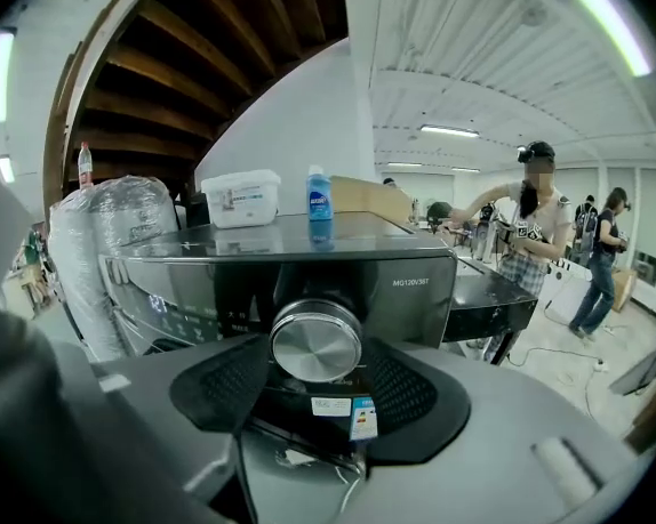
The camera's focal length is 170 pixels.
Input: What depth does the camera see the spot at (341, 125) at? No need to be exact.
Output: 1.26 meters
Input: Need the closer of the spot at (236, 166) and the washing machine at (410, 288) to the camera.
Output: the washing machine at (410, 288)
Input: camera to the dial distance pls
No need to be exact.
Output: 0.10 meters
